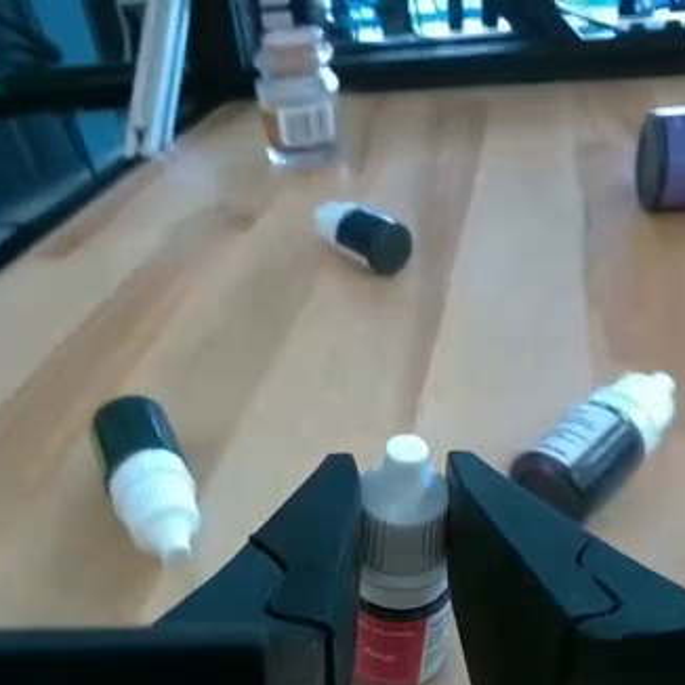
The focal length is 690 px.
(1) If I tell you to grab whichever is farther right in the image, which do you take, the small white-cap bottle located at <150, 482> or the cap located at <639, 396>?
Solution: the cap
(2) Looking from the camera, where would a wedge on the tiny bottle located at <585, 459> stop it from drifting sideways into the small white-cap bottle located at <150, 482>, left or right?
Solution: left
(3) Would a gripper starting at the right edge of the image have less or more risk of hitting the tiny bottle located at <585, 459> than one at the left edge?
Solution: more
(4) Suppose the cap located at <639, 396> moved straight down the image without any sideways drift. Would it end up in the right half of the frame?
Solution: yes
